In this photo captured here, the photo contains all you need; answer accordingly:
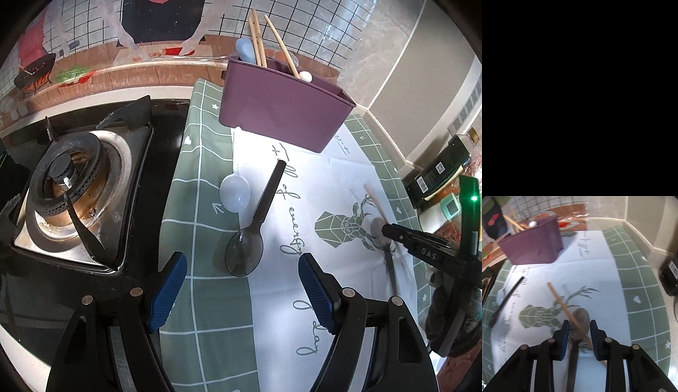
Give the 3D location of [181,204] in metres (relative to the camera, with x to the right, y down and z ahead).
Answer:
(-0.055, 0.001, 0.165)

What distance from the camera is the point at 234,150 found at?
237mm

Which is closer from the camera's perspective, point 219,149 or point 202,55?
point 219,149

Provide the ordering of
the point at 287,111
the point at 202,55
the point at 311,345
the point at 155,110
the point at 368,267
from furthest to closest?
the point at 202,55, the point at 155,110, the point at 287,111, the point at 368,267, the point at 311,345

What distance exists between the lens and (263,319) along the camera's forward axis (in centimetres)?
14.0

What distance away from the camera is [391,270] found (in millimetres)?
195

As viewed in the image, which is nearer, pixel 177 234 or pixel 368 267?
pixel 177 234

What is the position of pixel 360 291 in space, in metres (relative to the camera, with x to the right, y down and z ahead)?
(0.143, 0.105, 0.172)

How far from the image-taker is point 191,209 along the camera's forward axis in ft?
0.544

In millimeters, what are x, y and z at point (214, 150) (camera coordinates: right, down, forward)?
(-34, -66, 221)

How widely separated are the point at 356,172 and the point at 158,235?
0.327m

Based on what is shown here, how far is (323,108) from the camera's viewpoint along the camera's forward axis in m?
0.214

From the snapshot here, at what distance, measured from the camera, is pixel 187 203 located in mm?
168

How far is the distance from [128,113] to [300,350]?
31.9 centimetres

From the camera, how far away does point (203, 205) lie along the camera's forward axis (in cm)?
17.5

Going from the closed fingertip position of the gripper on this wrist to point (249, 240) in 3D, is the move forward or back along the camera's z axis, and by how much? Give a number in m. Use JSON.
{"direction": "forward", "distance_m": 0.045}

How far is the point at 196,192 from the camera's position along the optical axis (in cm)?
17.5

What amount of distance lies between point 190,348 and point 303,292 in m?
0.115

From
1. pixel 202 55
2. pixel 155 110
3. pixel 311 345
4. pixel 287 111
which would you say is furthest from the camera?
pixel 202 55

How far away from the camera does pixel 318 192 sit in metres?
0.238

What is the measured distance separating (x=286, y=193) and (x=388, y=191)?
25.2 cm

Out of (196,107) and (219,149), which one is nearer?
(219,149)

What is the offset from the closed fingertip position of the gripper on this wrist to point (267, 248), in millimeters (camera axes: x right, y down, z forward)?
(26, 10, 50)

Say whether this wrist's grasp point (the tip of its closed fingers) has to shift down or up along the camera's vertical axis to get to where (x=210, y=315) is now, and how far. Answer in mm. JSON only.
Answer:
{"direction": "down", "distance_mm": 56}

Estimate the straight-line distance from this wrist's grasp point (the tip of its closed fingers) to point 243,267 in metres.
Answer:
0.037

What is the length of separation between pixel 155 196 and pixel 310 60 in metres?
0.398

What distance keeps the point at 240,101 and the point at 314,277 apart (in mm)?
228
